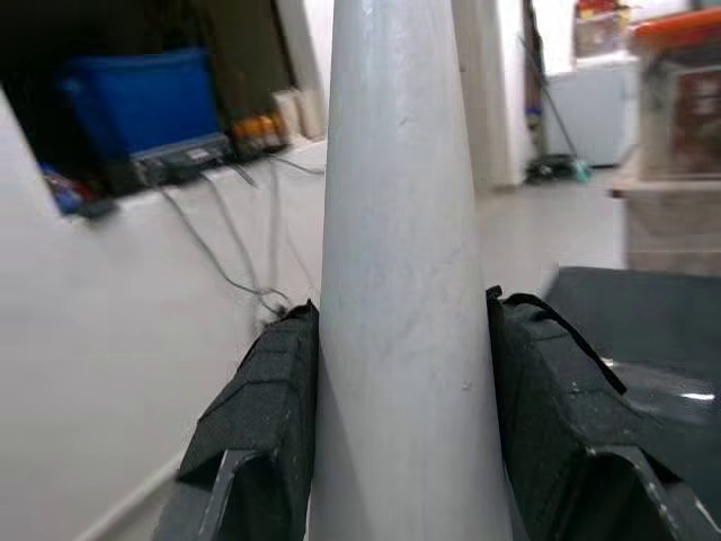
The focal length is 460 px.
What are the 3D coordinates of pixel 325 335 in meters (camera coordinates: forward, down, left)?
(0.088, 0.014, 0.007)

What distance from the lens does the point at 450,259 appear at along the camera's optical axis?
86 mm

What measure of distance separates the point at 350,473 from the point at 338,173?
55 millimetres

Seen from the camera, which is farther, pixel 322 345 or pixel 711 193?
pixel 711 193

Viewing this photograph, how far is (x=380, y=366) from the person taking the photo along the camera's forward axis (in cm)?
8.0

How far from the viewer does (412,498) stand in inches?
3.00

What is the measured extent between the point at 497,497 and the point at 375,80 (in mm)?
80

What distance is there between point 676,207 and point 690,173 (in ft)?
0.230

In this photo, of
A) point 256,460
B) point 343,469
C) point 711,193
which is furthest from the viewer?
point 711,193

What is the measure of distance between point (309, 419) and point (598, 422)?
4.5 cm

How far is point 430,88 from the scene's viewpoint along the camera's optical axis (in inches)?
3.51

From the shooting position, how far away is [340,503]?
78 mm

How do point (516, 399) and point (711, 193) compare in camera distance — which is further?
point (711, 193)

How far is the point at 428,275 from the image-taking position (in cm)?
8.4

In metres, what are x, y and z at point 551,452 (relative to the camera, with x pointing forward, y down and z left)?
(0.065, 0.027, -0.027)

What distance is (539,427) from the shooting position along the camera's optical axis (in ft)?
0.226

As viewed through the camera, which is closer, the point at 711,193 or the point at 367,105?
the point at 367,105

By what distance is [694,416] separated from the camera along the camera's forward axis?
37.5 cm

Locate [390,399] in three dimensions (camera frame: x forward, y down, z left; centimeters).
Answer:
(7.9, 2.4, -0.5)

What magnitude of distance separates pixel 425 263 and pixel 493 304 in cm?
1.8

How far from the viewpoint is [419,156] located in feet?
0.283

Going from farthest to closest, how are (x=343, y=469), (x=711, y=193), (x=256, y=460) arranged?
1. (x=711, y=193)
2. (x=343, y=469)
3. (x=256, y=460)

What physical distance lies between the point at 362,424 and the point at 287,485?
0.019m
